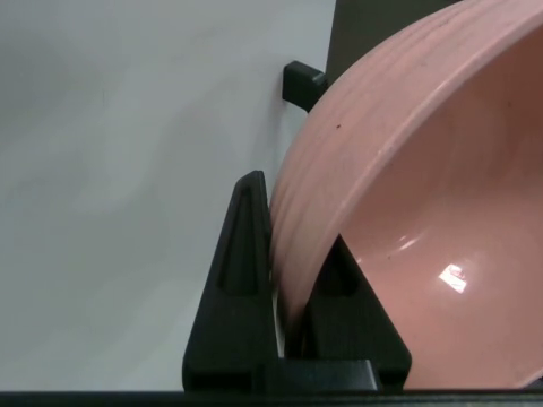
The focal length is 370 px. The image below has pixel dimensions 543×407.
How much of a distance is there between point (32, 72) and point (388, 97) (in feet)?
0.319

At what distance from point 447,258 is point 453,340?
3.4 centimetres

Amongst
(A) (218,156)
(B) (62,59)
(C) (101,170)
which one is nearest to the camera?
(B) (62,59)

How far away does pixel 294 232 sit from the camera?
0.259 feet

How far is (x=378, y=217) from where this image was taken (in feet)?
0.494

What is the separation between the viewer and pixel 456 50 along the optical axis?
0.068 m

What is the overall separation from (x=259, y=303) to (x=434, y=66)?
0.181 feet

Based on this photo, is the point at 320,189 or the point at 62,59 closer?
the point at 320,189

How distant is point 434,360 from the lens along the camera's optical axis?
0.151 meters

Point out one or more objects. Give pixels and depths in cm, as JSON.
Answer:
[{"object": "bowl", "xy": [453, 193], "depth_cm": 15.5}]

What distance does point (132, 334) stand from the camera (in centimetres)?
21.1

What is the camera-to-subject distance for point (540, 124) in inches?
5.32

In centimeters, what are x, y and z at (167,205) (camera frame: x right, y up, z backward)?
(-5.2, -0.1, -18.0)

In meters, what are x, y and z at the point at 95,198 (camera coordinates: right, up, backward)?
(-0.071, 0.002, -0.142)

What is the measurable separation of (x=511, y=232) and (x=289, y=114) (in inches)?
5.29

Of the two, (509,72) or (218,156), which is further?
(218,156)

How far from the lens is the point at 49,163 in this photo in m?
0.119

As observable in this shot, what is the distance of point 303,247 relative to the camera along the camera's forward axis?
75mm
